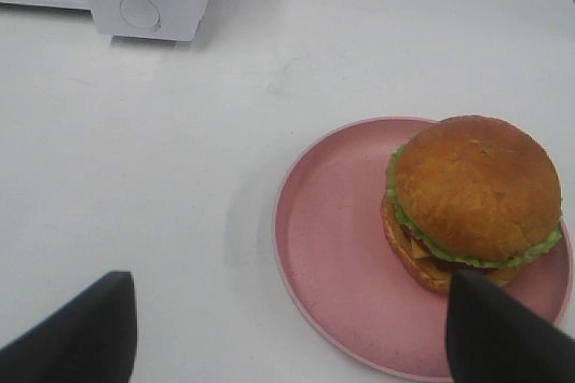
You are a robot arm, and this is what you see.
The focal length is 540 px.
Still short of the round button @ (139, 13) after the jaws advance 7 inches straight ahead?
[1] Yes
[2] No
1
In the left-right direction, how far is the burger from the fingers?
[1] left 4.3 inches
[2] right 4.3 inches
2
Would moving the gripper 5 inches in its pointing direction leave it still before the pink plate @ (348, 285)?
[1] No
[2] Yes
2
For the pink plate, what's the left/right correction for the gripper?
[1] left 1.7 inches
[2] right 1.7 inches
2
